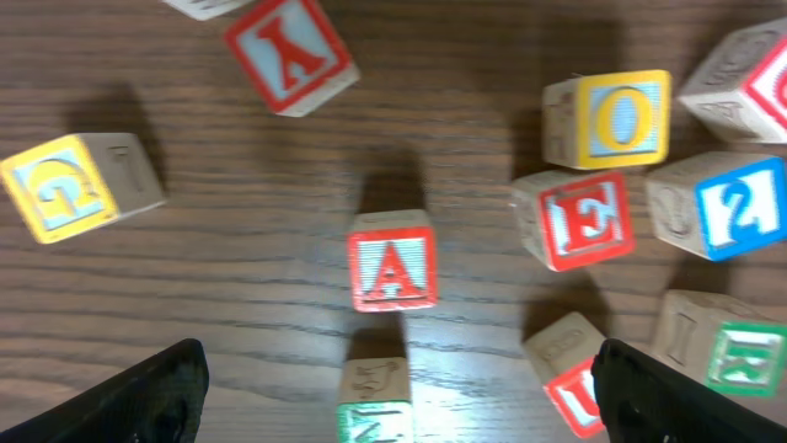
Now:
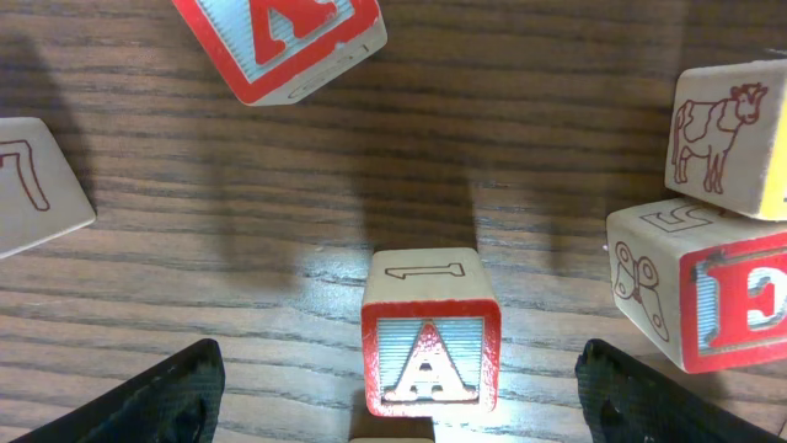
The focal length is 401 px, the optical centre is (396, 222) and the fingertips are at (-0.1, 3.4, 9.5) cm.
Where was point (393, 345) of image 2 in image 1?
[368, 261]
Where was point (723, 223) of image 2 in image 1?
[566, 176]
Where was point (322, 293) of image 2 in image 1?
[322, 247]
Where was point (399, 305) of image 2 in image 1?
[370, 233]
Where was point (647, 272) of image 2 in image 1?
[530, 212]
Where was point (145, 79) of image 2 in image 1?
[204, 106]
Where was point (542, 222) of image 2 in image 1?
[469, 189]
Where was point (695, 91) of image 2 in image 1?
[549, 99]
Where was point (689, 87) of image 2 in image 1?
[546, 97]
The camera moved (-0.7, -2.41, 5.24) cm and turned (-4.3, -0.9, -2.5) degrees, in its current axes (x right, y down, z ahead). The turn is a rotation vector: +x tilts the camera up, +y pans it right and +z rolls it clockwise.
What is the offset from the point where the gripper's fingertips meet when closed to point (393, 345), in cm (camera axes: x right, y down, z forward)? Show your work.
In image 1: (368, 261)
Lens distortion: small
With the camera's turn undone = (368, 261) rotated by (4.3, 0.9, 2.5) degrees = (373, 230)
Shift in y = 230 - 345 = -115 px
Pixels from centre = 230 - 222 = 8 px
Depth = (focal length × move down - pixels from centre × move ahead) / shift = (401 × (-2.41) - 8 × 5.24) / (-115) = (-966.41 - 41.92) / (-115) = -1008.33 / (-115) = 8.8 cm
Right of the camera = (x - centre x) × depth / focal length = (393 - 396) × 8.8 / 401 = -0.1 cm
Down from the camera = (y - centre y) × depth / focal length = (345 - 222) × 8.8 / 401 = 2.7 cm
From the fingertips = (right, down, depth) - fingertips = (-0.1, 2.7, 8.8) - (-0.1, 3.4, 9.5) = (0.0, -0.7, -0.7) cm
Would the fingertips close on that exact spot? yes
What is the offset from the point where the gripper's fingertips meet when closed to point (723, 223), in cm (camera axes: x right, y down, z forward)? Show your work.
In image 1: (566, 176)
Lens distortion: small
With the camera's turn undone = (566, 176) rotated by (4.3, 0.9, 2.5) degrees = (578, 153)
Shift in x = 578 - 723 = -145 px
Pixels from centre = 578 - 396 = 182 px
Depth = (focal length × move right - pixels from centre × move ahead) / shift = (401 × (-0.7) - 182 × 5.24) / (-145) = (-280.7 - 953.68) / (-145) = -1234.38 / (-145) = 8.5 cm
Right of the camera = (x - centre x) × depth / focal length = (723 - 396) × 8.5 / 401 = 6.9 cm
Down from the camera = (y - centre y) × depth / focal length = (223 - 222) × 8.5 / 401 = 0.0 cm
From the fingertips = (right, down, depth) - fingertips = (6.9, 0.0, 8.5) - (-0.1, 3.4, 9.5) = (7.0, -3.4, -1.0) cm
Would the fingertips close on that exact spot? no
